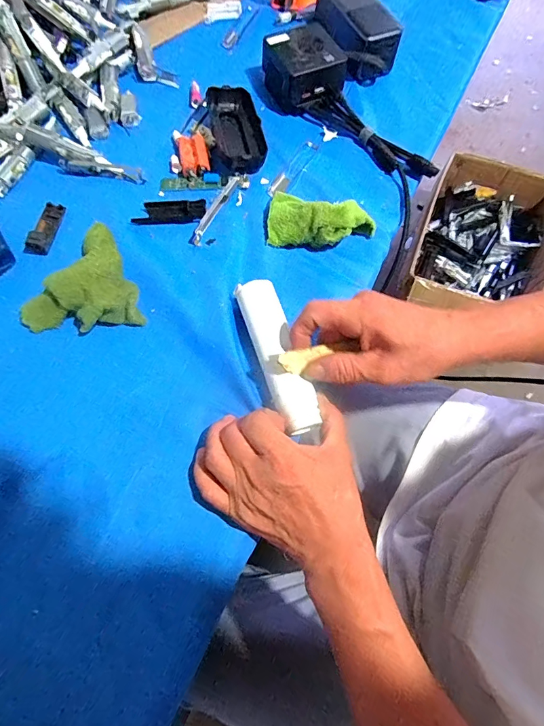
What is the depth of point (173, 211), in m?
0.397
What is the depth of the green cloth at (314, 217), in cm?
38.4
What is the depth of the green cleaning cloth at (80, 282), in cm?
35.0
